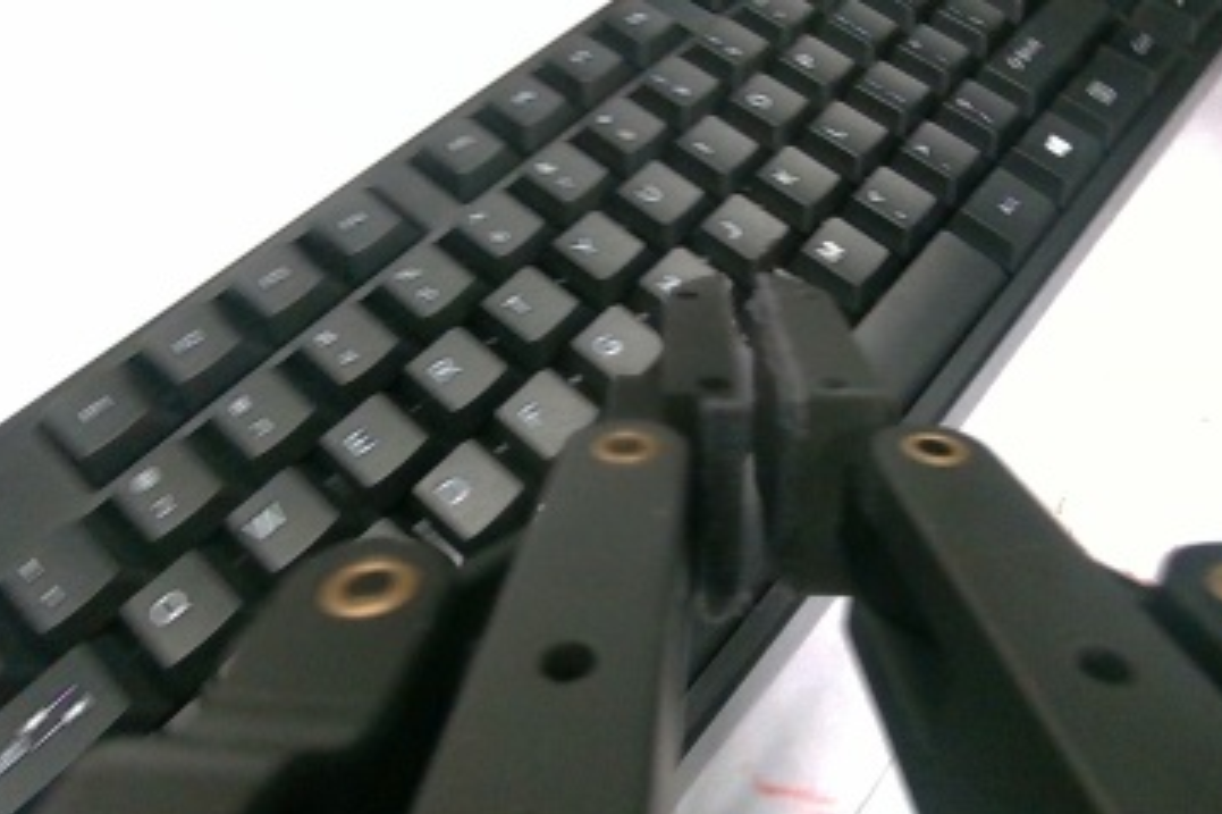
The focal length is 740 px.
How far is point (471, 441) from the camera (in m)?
0.129
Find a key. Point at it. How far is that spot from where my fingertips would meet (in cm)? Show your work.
Where the fingertips would meet: pixel (720, 376), depth ≈ 10.8 cm
Key: pixel (468, 492), depth ≈ 12.4 cm
Forward = object depth - fingertip depth = 12.4 - 10.8 = 1.6 cm
Right of the fingertips ≈ -4.2 cm
Down from the fingertips ≈ 1.9 cm
Distance = √(forward² + right² + down²) = √(1.6² + (-4.2)² + 1.9²) = 4.9 cm
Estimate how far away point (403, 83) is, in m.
0.201
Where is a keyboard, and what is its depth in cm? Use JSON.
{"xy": [886, 148], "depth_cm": 16.7}
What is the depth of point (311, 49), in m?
0.207
